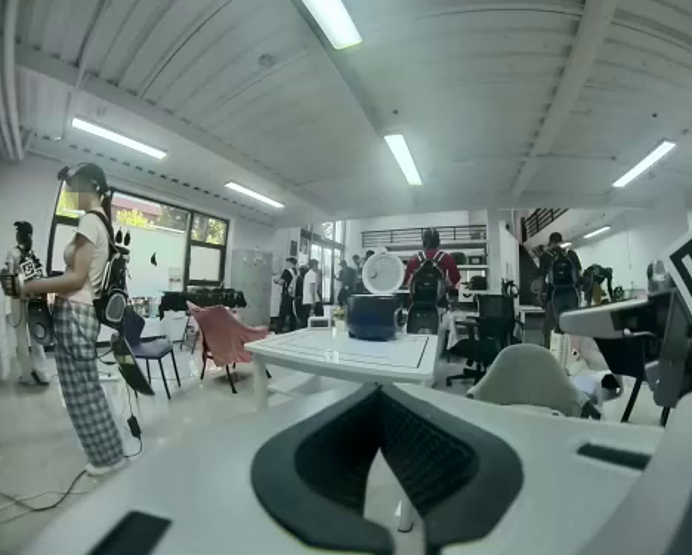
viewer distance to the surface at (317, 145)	2.734 meters
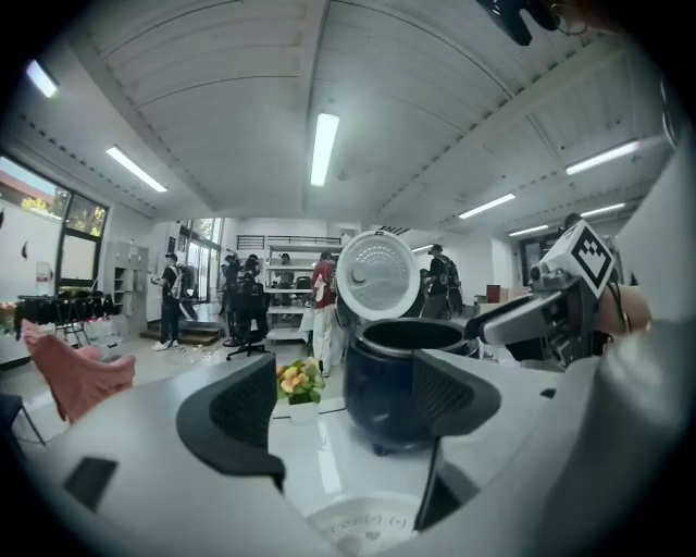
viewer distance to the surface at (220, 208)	2.957 meters
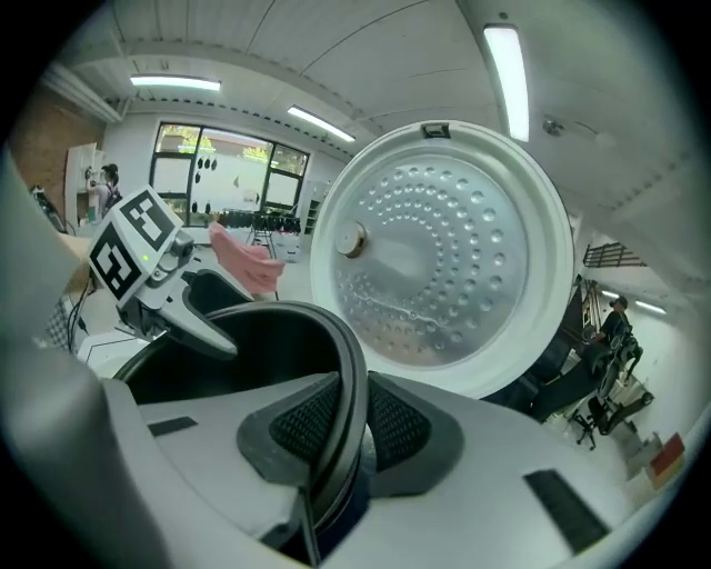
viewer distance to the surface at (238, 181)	2.841 meters
